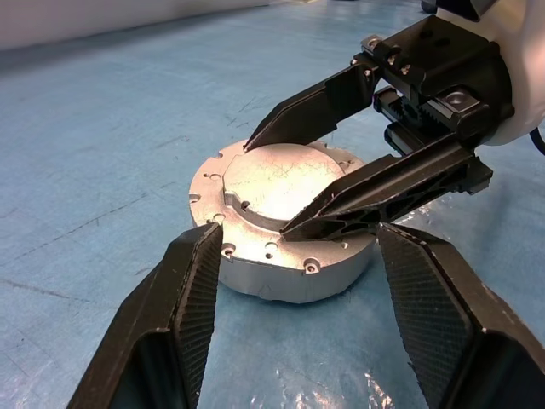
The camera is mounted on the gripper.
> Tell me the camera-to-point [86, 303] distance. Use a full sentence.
Point [86, 303] appears at a camera distance of 6.2 inches.
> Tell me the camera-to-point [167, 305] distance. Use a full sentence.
Point [167, 305] appears at a camera distance of 2.6 inches.
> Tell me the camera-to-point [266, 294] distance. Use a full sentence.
Point [266, 294] appears at a camera distance of 5.8 inches.
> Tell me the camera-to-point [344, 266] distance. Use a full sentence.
Point [344, 266] appears at a camera distance of 5.5 inches.
